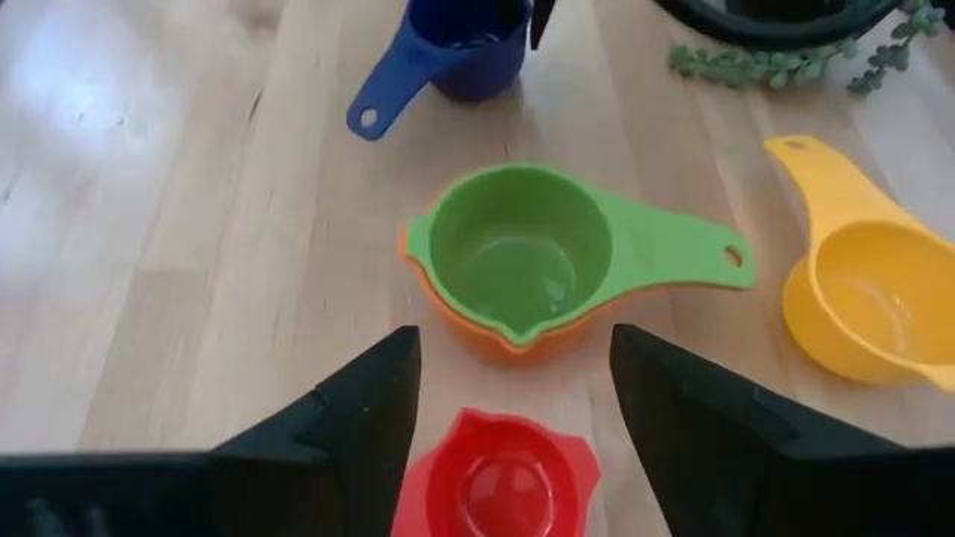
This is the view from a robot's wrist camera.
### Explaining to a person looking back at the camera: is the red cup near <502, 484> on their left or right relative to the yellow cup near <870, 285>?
Right

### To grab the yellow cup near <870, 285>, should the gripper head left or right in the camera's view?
Right

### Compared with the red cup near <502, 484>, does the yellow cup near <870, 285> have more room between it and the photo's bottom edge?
Yes

